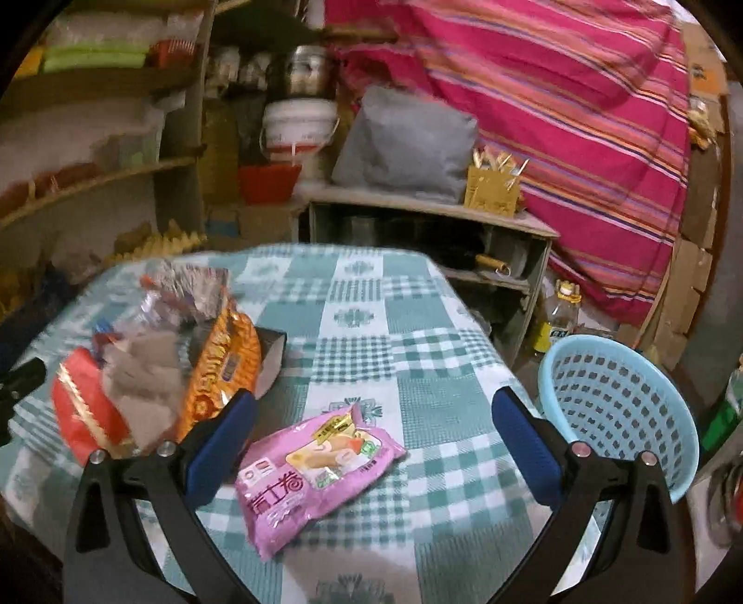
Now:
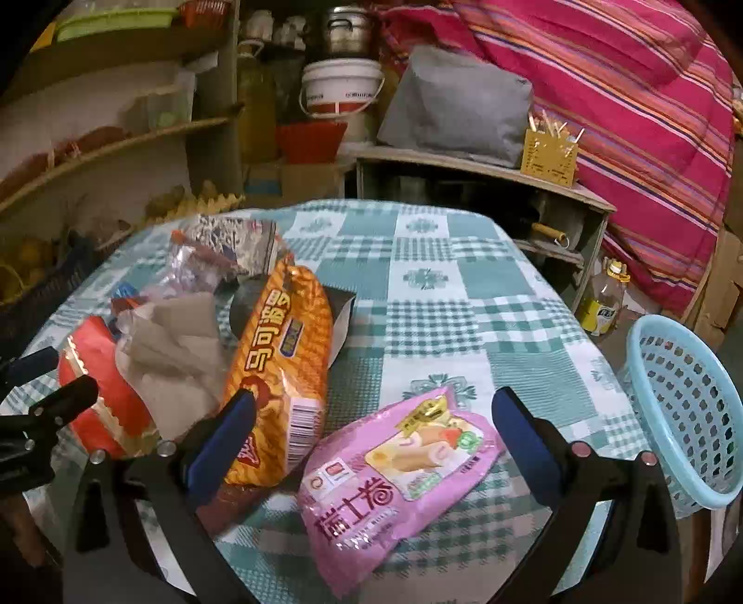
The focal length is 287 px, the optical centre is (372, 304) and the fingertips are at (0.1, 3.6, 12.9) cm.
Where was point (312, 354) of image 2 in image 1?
[244, 380]
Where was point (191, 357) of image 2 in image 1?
[159, 382]
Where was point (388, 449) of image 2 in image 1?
[304, 452]
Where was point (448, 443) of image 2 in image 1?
[353, 450]
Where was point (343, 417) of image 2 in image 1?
[272, 428]
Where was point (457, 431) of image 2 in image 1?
[360, 441]
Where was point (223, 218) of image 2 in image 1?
[184, 264]
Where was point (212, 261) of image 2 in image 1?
[175, 305]
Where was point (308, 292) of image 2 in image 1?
[245, 333]
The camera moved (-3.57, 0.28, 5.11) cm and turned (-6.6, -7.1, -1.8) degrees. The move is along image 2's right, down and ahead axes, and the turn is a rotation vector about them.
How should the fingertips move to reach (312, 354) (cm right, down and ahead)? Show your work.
Match in image 1: (244, 380)
Lens distortion: too large to triangulate
Depth by eye ~ 14.0 cm
Right of the camera = (x - centre x) * depth / focal length = (312 - 372) * 14.0 / 287 = -2.9 cm
Down from the camera = (y - centre y) * depth / focal length = (354 - 304) * 14.0 / 287 = 2.4 cm
From the fingertips = (right, down, depth) - fingertips = (-2.9, 2.4, 14.0) - (0.1, 3.6, 12.9) = (-3.0, -1.2, 1.1) cm
Between the fingers? maybe
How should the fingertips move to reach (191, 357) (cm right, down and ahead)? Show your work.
Match in image 1: (159, 382)
Lens distortion: too large to triangulate
Depth by eye ~ 15.7 cm
Right of the camera ~ -11.8 cm
Down from the camera ~ 3.4 cm
From the fingertips = (right, down, depth) - fingertips = (-11.8, 3.4, 15.7) - (0.1, 3.6, 12.9) = (-11.9, -0.2, 2.8) cm
Between the fingers? no
